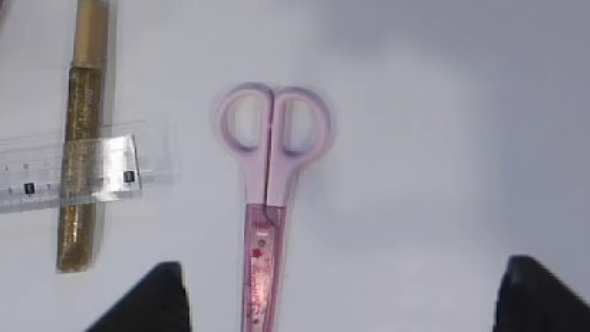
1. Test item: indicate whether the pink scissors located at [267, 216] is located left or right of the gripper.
left
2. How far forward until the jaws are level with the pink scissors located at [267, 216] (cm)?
18.2
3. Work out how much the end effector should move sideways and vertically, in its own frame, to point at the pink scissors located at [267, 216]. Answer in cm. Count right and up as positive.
(-3.0, -9.8)
